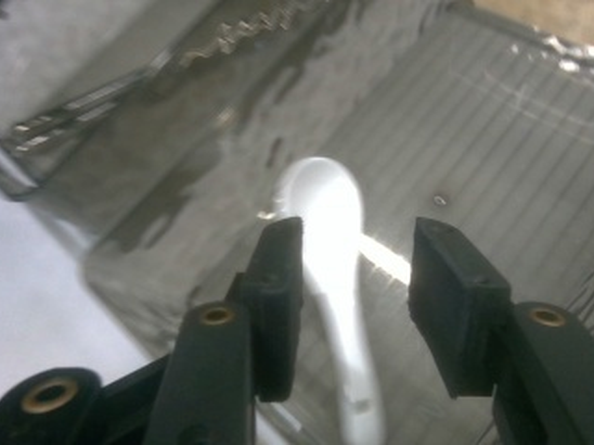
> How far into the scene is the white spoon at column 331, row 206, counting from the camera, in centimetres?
Maybe 20.0 cm.
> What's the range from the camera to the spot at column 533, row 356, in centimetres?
I'd estimate 5.9 cm.
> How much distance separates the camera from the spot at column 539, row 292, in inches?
Estimated at 7.1 in.
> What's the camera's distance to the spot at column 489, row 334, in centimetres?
Depth: 7.1 cm.
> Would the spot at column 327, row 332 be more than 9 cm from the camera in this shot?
Yes.
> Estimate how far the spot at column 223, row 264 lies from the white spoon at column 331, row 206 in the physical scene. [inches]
Around 2.7 in, point to point.
